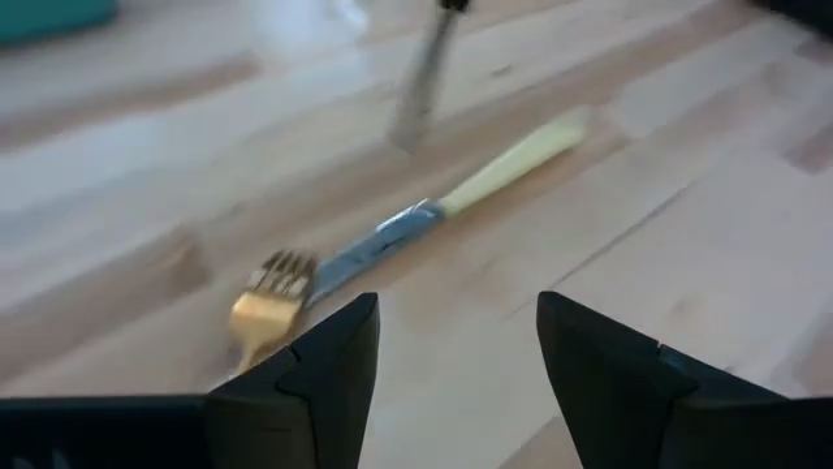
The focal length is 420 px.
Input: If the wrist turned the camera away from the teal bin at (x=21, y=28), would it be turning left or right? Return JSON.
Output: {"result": "right"}
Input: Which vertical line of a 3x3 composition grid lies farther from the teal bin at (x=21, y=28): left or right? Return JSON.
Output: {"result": "right"}
